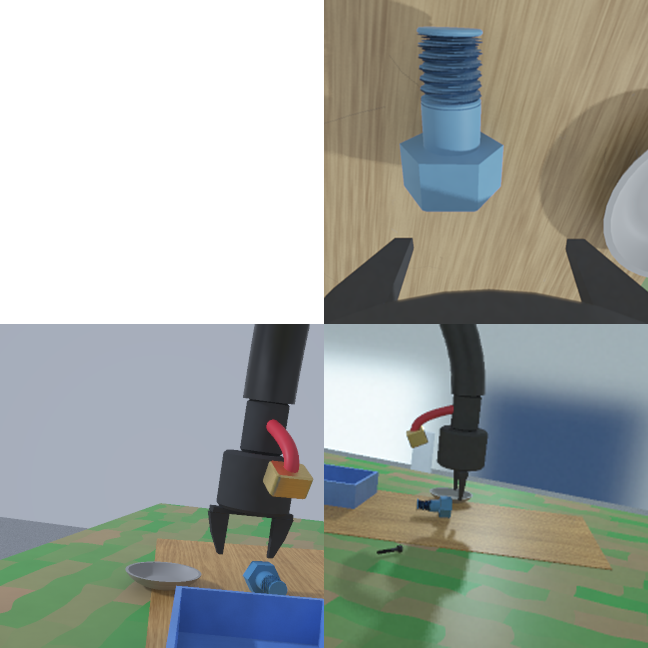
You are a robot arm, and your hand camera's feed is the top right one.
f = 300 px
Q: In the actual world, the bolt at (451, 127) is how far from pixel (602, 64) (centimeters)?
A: About 6.2 centimeters
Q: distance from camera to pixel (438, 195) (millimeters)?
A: About 93 millimeters
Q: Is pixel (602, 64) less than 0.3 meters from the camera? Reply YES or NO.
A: YES
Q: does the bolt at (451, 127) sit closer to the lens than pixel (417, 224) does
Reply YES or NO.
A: YES
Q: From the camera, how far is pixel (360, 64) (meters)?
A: About 0.105 meters
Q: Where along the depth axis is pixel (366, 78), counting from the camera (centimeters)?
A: About 10.7 centimeters
